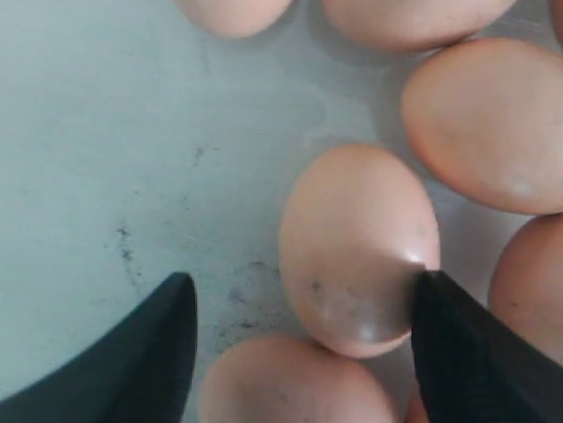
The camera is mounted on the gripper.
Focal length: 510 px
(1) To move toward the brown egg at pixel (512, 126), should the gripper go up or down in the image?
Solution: Up.
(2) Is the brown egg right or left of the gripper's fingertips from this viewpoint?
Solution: Right.
